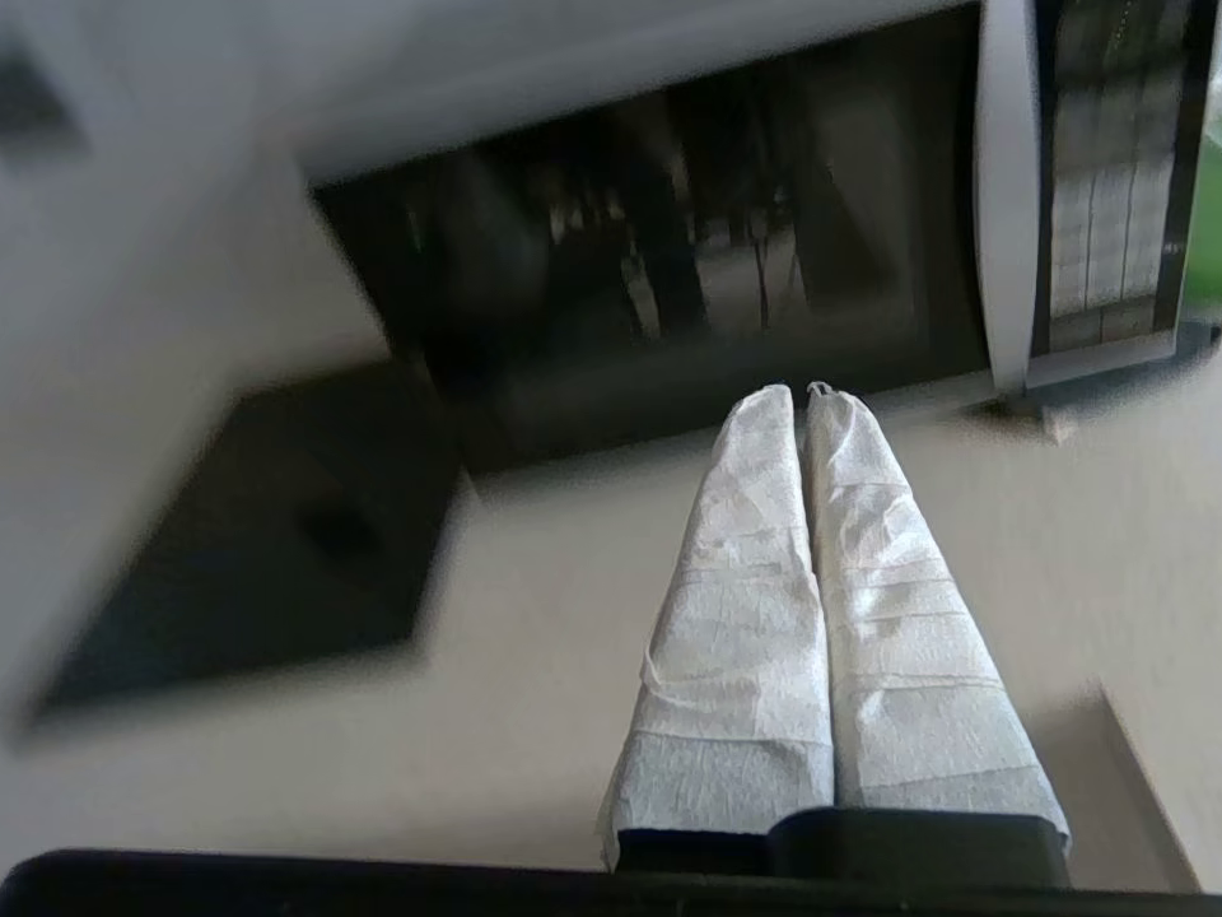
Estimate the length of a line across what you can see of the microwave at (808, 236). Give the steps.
Real size ≈ 50.0 cm
Endpoints: (331, 236), (1186, 236)
Size in pixels = 1186 - 331 = 855 px
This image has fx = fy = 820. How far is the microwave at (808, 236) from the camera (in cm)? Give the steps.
Depth = focal length · real size / size in pixels = 820 · 50.0 / 855 = 48.0 cm
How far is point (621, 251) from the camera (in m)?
0.48
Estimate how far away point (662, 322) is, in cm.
51.9
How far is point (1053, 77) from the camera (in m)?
0.42
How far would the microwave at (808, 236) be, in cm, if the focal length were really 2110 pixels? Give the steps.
Depth = focal length · real size / size in pixels = 2110 · 50.0 / 855 = 123.4 cm
